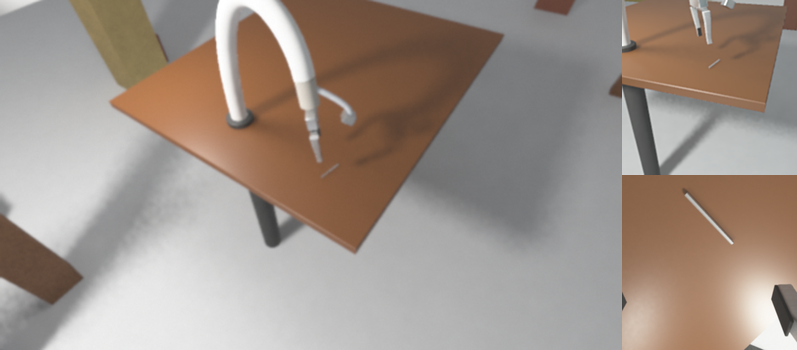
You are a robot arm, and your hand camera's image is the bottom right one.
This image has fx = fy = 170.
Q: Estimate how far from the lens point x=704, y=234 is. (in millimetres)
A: About 179 millimetres.
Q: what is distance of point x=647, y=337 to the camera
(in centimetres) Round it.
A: About 24 centimetres.
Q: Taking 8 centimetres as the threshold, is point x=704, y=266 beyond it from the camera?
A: Yes.
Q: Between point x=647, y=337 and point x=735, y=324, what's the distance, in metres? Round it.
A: About 0.13 metres.
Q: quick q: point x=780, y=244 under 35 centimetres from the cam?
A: Yes.
